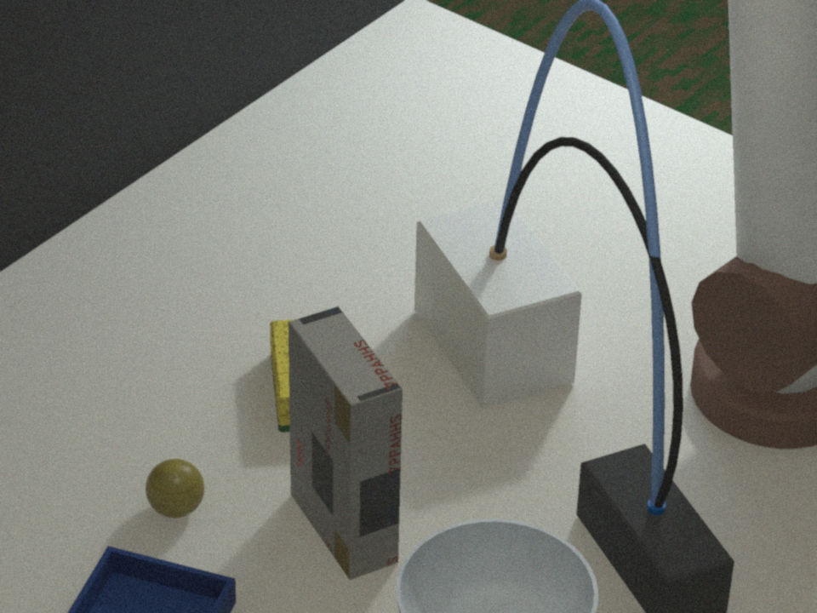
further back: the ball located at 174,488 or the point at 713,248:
the point at 713,248
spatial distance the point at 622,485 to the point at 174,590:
0.3 metres
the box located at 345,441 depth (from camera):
1.7 metres
